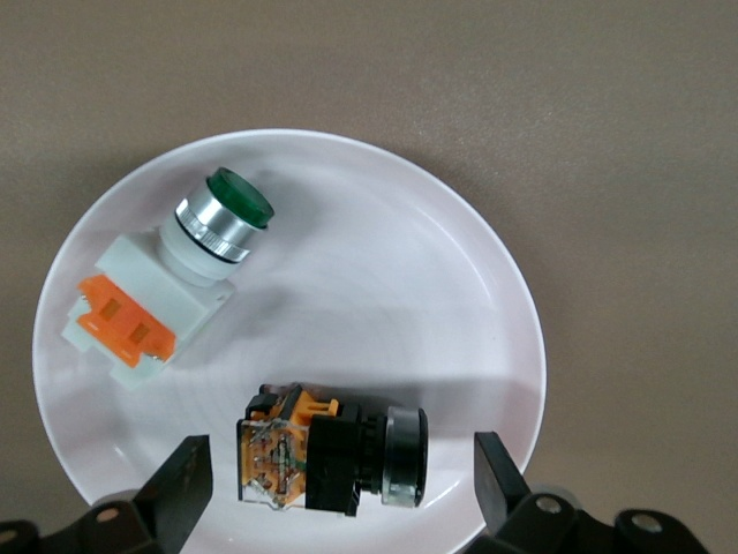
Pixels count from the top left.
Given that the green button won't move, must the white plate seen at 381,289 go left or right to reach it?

left

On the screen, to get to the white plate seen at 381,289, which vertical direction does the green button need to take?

down

